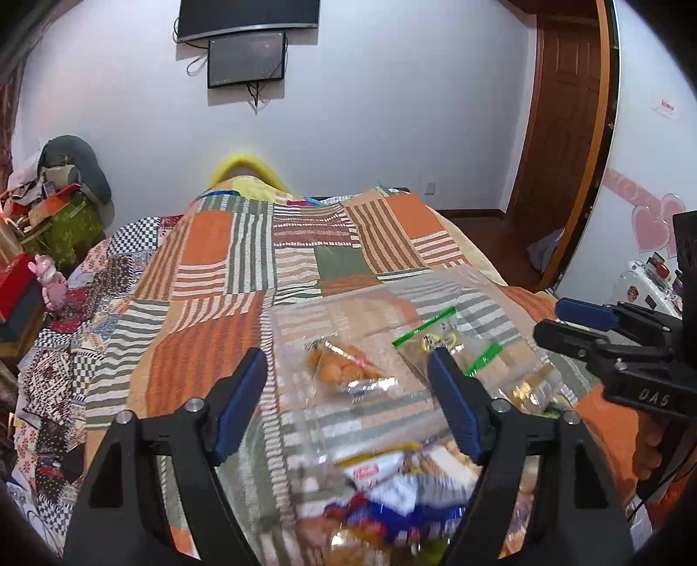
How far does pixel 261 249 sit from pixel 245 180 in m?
0.352

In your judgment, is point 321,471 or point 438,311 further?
point 438,311

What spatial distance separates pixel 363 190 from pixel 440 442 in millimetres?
1639

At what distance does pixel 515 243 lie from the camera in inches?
69.96

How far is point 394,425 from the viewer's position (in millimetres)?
225

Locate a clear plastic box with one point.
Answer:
(370,301)

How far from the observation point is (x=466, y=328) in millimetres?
330

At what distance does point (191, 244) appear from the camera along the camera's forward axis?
54.3 cm

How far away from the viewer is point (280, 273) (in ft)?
1.690

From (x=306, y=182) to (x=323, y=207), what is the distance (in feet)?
2.798

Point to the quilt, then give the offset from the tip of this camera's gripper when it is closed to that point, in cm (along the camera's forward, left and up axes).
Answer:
(209, 279), offset (36.6, 28.5, 3.9)

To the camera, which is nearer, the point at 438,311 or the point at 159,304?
the point at 438,311

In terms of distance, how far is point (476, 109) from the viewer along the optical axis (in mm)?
1466

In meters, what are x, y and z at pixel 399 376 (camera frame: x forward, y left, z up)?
(0.274, -0.054, -0.103)

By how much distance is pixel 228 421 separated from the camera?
0.209ft

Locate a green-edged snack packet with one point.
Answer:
(439, 341)

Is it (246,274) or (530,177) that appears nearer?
(246,274)

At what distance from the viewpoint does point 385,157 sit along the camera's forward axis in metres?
1.555

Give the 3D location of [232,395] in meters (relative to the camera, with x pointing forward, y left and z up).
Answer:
(0.073, 0.037, -0.036)

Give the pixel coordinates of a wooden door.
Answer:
(562, 144)

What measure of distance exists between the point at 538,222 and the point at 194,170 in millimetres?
2412

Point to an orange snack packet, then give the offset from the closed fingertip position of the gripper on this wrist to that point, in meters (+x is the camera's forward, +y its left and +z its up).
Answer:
(344, 370), offset (0.105, 0.004, -0.047)
